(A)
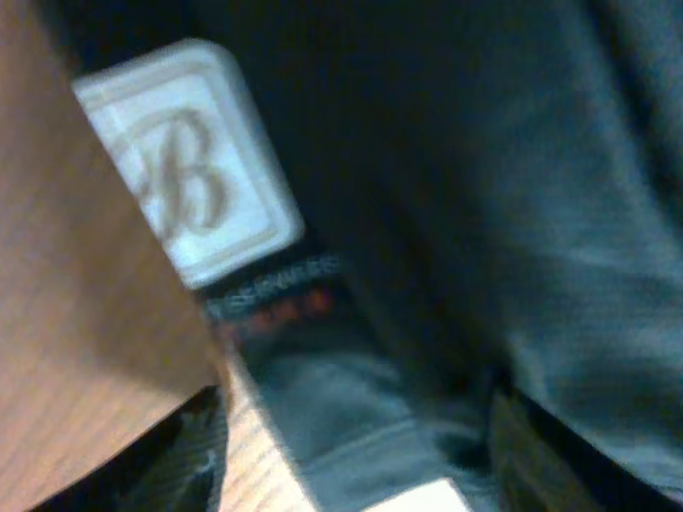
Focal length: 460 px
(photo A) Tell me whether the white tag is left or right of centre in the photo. Left.
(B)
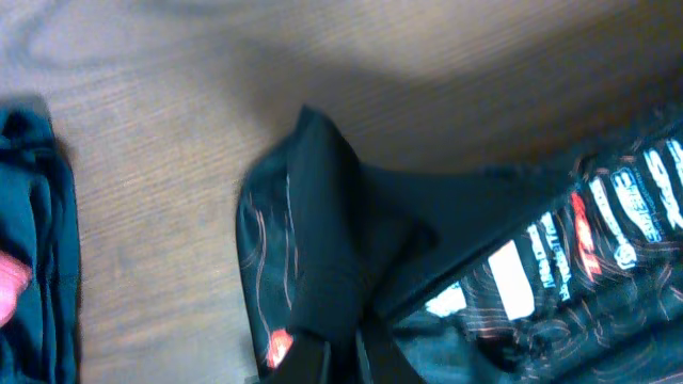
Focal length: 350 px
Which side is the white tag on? Right.
